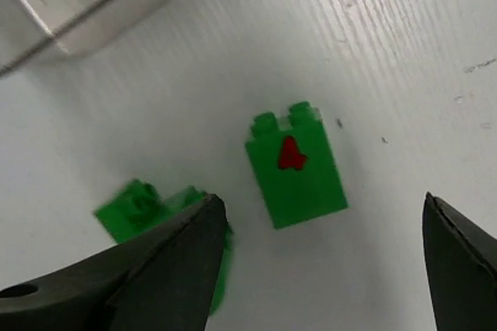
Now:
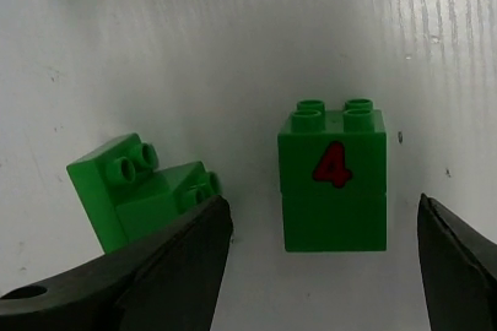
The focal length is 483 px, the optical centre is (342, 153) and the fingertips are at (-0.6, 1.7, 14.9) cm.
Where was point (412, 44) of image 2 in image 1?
[327, 51]
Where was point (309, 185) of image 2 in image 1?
[277, 173]
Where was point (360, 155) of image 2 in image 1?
[308, 141]
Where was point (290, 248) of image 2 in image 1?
[277, 226]
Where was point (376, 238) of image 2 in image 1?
[338, 199]
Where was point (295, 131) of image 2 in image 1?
[256, 138]
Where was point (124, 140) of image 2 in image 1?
[129, 184]
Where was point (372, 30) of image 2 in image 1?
[294, 49]
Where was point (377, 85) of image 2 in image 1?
[310, 88]
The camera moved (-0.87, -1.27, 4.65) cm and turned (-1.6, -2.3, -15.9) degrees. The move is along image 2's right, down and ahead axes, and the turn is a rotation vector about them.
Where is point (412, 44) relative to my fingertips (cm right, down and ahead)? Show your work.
Same point in image 1: (327, 51)
Lens distortion: small
With the camera's turn undone = (327, 51) rotated by (1.6, 2.3, 15.9) degrees = (377, 39)
Parallax in x = 377 − 412 = -35 px
Pixels from centre = 377 − 342 = 35 px
Depth = (focal length × move right − pixels from centre × move ahead) / parallax = (483 × (-0.87) − 35 × 4.65) / (-35) = (-420.21 − 162.75) / (-35) = -582.96 / (-35) = 16.7 cm
Right of the camera = (x − centre x) × depth / focal length = (412 − 342) × 16.7 / 483 = 2.4 cm
Down from the camera = (y − centre y) × depth / focal length = (44 − 153) × 16.7 / 483 = -3.8 cm
Offset = (right, down, depth) − fingertips = (2.4, -3.8, 16.7) − (-0.6, 1.7, 14.9) = (3.0, -5.5, 1.8) cm
Would closing now pinch that exact spot? no
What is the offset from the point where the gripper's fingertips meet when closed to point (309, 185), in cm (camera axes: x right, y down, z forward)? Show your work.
Same point in image 1: (277, 173)
Lens distortion: small
With the camera's turn undone = (277, 173) rotated by (1.6, 2.3, 15.9) degrees = (295, 144)
Parallax in y = 144 − 185 = -41 px
Pixels from centre = 144 − 153 = -9 px
Depth = (focal length × move down − pixels from centre × move ahead) / parallax = (483 × (-1.27) − (-9) × 4.65) / (-41) = (-613.41 − (-41.85)) / (-41) = -571.56 / (-41) = 13.9 cm
Right of the camera = (x − centre x) × depth / focal length = (309 − 342) × 13.9 / 483 = -0.9 cm
Down from the camera = (y − centre y) × depth / focal length = (185 − 153) × 13.9 / 483 = 0.9 cm
Offset = (right, down, depth) − fingertips = (-0.9, 0.9, 13.9) − (-0.6, 1.7, 14.9) = (-0.3, -0.8, -1.0) cm
Would closing now pinch that exact spot? maybe
